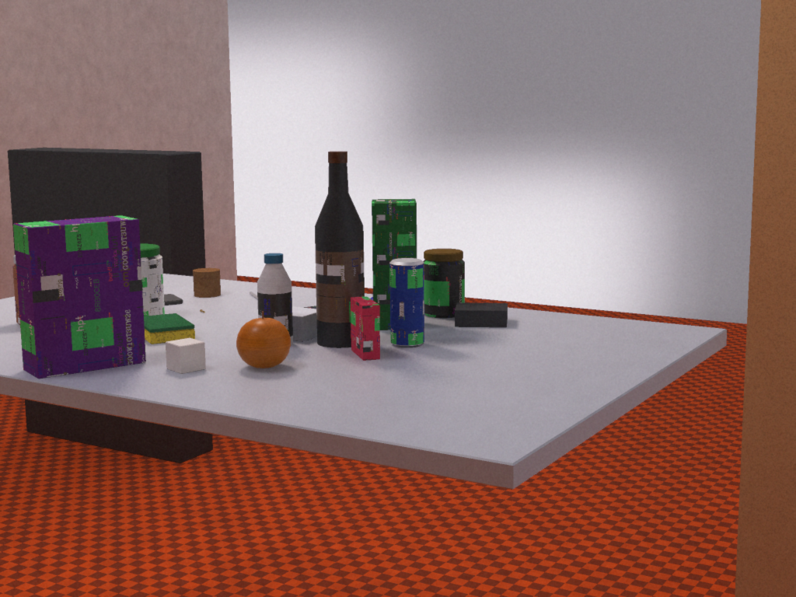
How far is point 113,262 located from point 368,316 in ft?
1.233

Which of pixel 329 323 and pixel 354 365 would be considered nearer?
pixel 354 365

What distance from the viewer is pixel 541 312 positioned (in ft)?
6.851

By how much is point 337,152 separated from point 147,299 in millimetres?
469

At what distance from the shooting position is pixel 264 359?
166.9 centimetres

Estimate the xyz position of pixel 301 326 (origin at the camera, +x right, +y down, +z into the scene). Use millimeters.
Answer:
(-154, 45, 1867)

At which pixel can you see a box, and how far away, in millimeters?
[480, 315], 1965 millimeters

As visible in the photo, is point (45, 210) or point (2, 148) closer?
point (45, 210)

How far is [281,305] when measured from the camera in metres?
1.819

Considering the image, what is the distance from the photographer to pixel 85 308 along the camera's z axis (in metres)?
1.675

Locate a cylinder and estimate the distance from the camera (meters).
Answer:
(207, 282), 2.266 meters

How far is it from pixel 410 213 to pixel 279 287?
0.849 ft

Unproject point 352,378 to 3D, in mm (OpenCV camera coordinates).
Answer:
(-63, 111, 1638)

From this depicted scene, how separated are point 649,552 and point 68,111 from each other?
370.9cm

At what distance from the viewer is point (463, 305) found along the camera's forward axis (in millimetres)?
2005

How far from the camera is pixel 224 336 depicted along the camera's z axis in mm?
1921

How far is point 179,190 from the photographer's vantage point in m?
3.834

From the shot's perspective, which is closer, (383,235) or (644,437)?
(383,235)

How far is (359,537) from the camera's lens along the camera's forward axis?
3.297 m
